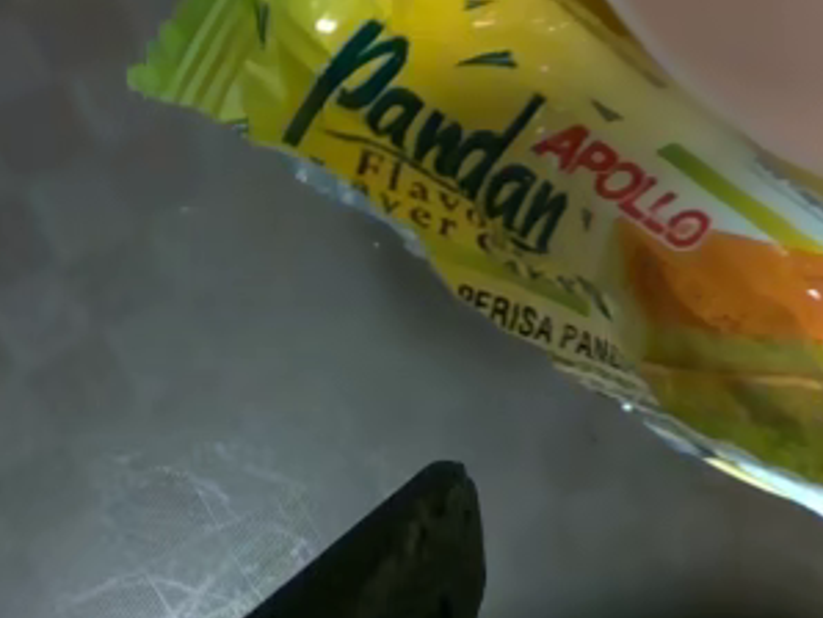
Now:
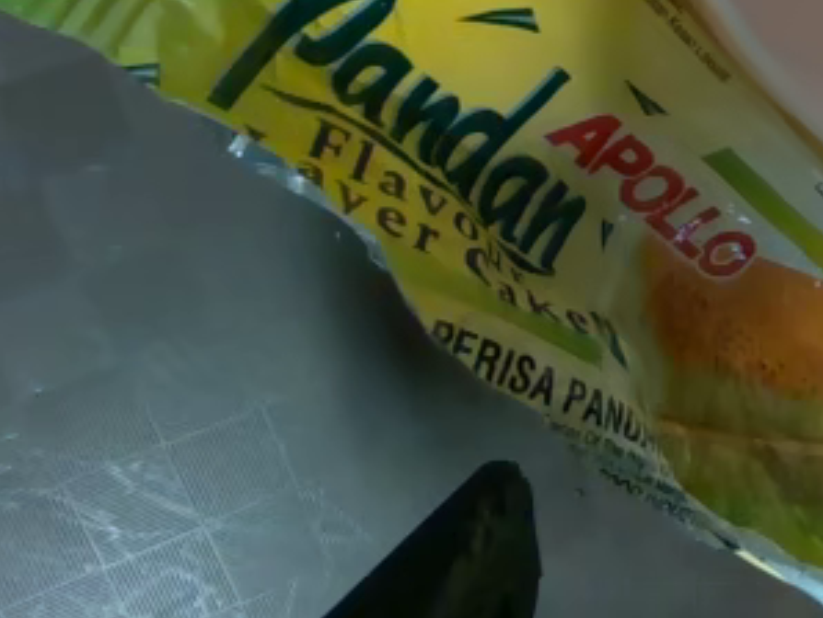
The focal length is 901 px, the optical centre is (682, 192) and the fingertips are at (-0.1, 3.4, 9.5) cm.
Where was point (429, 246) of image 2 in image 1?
[449, 233]
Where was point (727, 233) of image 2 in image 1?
[685, 211]
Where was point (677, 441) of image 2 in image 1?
[660, 378]
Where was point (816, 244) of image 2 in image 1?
[759, 214]
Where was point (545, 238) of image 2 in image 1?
[539, 226]
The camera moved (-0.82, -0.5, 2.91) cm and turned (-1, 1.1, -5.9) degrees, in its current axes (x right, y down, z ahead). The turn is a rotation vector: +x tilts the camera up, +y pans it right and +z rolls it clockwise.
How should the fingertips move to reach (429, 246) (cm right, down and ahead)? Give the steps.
In image 1: (449, 233)
Lens distortion: small
Without the rotation = (449, 233) rotated by (1, -1.1, 5.9) degrees = (428, 192)
Shift in y = 192 - 246 = -54 px
Pixels from centre = 192 - 192 = 0 px
Depth = (focal length × move down - pixels from centre × move ahead) / shift = (901 × (-0.5) - 0 × 2.91) / (-54) = (-450.5 - 0) / (-54) = -450.5 / (-54) = 8.3 cm
Right of the camera = (x - centre x) × depth / focal length = (429 - 682) × 8.3 / 901 = -2.3 cm
Down from the camera = (y - centre y) × depth / focal length = (246 - 192) × 8.3 / 901 = 0.5 cm
Offset = (right, down, depth) - fingertips = (-2.3, 0.5, 8.3) - (-0.1, 3.4, 9.5) = (-2.2, -2.9, -1.2) cm
Between the fingers? no
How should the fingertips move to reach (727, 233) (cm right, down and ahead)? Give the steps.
In image 1: (685, 211)
Lens distortion: small
Without the rotation = (685, 211) rotated by (1, -1.1, 5.9) degrees = (667, 195)
Shift in x = 667 - 727 = -60 px
Pixels from centre = 667 - 682 = -15 px
Depth = (focal length × move right - pixels from centre × move ahead) / shift = (901 × (-0.82) - (-15) × 2.91) / (-60) = (-738.82 - (-43.65)) / (-60) = -695.17 / (-60) = 11.6 cm
Right of the camera = (x - centre x) × depth / focal length = (727 - 682) × 11.6 / 901 = 0.6 cm
Down from the camera = (y - centre y) × depth / focal length = (233 - 192) × 11.6 / 901 = 0.5 cm
Offset = (right, down, depth) - fingertips = (0.6, 0.5, 11.6) - (-0.1, 3.4, 9.5) = (0.7, -2.9, 2.1) cm
Between the fingers? no
